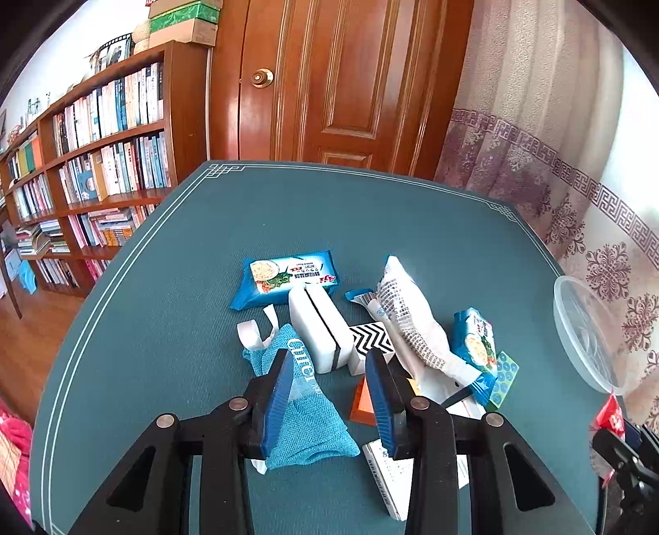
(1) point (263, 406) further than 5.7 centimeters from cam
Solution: yes
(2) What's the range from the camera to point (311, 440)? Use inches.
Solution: approximately 5.0 inches
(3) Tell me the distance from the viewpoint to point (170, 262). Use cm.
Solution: approximately 25.8 centimeters
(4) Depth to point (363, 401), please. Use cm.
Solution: approximately 15.3 centimeters
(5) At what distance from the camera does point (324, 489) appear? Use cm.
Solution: approximately 13.2 centimeters
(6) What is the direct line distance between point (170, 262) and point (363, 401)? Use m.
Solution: approximately 0.260 meters
